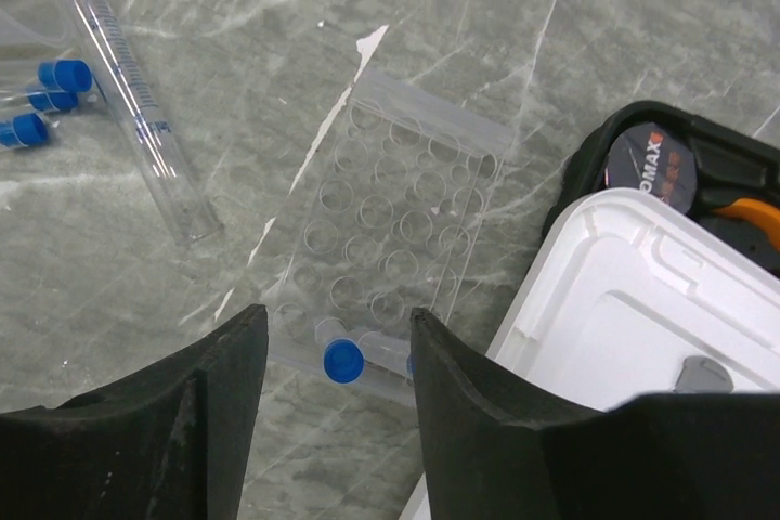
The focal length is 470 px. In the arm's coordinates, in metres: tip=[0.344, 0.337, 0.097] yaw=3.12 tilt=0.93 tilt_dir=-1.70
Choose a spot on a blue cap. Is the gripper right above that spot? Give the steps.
Blue cap: pixel (345, 363)
Going straight down, the gripper lands at: (322, 303)
Gap right in the picture ≈ 0.003 m
Gap up in the picture ≈ -0.015 m
Picture right, in the arm's axes = (cos(yaw), sin(yaw)) = (cos(3.12), sin(3.12)) = (-1.000, 0.022)
Picture up, in the arm's axes = (-sin(yaw), cos(yaw)) = (-0.022, -1.000)
Move = gap right · picture right + gap up · picture up = 0.003 · (-1.000, 0.022) + (-0.015) · (-0.022, -1.000) = (-0.003, 0.015) m
Goal = tip + move = (0.344, 0.337) + (-0.003, 0.015) = (0.341, 0.352) m
Length of the move = √((-0.003)² + 0.015²) = 0.015 m
Lined up (within 0.02 m)? 0.015 < 0.02, so yes
